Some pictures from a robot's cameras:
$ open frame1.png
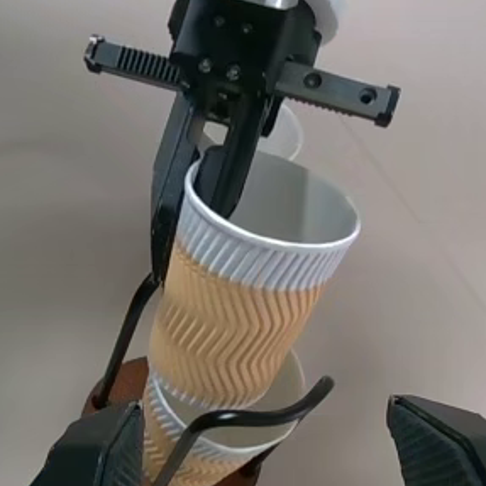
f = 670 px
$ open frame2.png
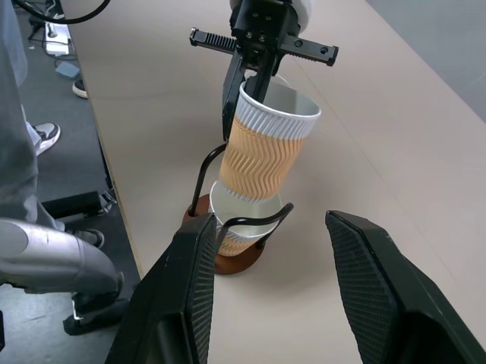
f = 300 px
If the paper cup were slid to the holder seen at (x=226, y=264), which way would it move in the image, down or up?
down
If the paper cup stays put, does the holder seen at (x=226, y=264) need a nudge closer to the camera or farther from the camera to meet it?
closer
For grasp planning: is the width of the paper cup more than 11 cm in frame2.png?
no
